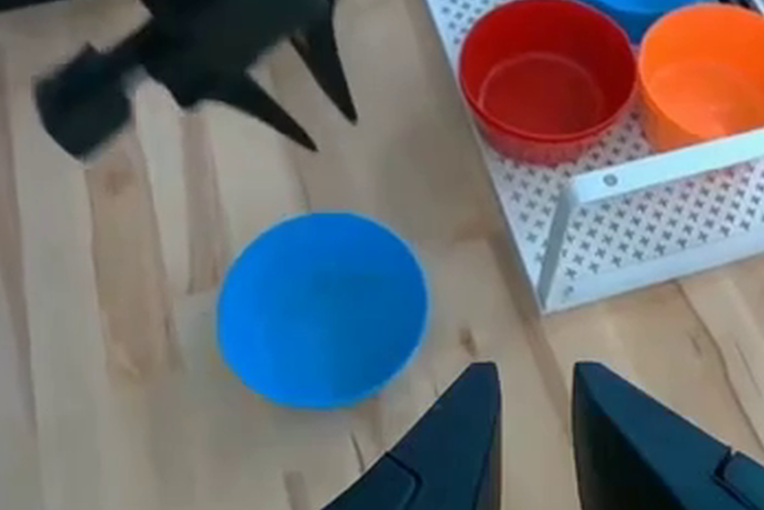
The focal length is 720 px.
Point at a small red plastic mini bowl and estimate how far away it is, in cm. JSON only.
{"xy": [547, 73], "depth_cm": 52.1}
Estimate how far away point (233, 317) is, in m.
0.417
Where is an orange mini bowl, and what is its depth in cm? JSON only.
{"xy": [723, 62], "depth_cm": 52.2}
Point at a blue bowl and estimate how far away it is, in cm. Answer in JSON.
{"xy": [323, 295], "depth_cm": 45.6}
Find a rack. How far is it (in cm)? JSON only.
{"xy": [631, 218], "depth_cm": 48.6}
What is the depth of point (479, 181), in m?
0.498
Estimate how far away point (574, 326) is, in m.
0.455
